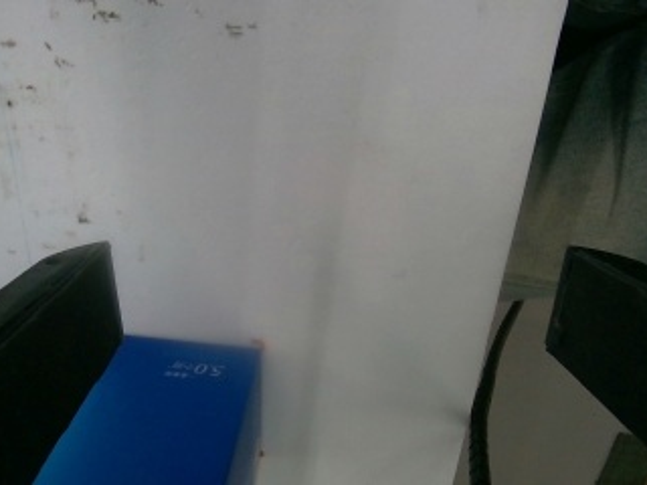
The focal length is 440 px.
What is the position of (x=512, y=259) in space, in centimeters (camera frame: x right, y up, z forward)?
(16.2, -1.5, 39.1)

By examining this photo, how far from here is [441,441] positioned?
31.1cm

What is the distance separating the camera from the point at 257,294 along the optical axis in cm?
27.5

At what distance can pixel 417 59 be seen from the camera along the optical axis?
228mm

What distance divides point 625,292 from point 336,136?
18.5 centimetres

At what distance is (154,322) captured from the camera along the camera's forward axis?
28.3cm

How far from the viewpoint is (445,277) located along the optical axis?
269mm

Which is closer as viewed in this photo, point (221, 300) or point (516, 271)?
point (221, 300)

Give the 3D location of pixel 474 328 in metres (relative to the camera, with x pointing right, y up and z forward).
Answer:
(0.093, -0.053, 0.280)

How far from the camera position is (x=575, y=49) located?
40.6cm

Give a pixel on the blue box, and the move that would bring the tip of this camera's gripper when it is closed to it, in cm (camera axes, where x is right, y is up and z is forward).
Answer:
(166, 415), offset (-8.3, -8.3, 10.9)

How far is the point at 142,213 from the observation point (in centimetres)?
25.8

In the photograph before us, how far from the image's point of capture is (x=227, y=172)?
0.249m

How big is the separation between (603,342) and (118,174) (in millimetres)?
247

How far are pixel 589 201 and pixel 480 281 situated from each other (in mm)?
164

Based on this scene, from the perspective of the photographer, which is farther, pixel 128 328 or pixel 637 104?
pixel 637 104

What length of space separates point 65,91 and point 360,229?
18.4cm
